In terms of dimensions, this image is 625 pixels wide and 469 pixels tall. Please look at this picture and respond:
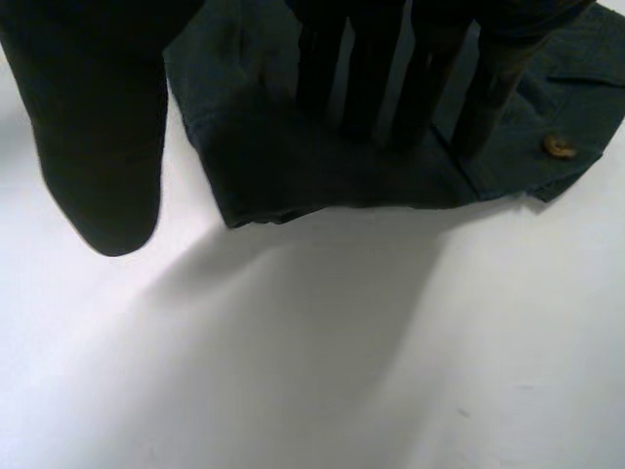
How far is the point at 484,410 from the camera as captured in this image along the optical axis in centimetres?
27.6

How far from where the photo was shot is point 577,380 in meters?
0.290

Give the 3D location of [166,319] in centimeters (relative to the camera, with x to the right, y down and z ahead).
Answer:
(-10.6, 6.5, 28.5)

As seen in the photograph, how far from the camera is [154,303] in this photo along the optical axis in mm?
289

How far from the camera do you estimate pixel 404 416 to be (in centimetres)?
27.1

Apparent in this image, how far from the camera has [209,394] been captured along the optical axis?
0.268 m

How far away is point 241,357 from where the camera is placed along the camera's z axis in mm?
279

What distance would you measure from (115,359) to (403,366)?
0.683ft

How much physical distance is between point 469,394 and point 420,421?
43mm

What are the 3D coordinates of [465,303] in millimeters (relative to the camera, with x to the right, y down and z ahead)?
(124, 57, 305)

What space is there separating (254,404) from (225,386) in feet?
0.079

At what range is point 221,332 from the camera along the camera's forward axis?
284 mm

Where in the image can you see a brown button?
(559,147)

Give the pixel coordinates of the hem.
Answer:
[294,171]

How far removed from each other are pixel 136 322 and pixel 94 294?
40 millimetres

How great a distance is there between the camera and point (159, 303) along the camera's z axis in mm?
289
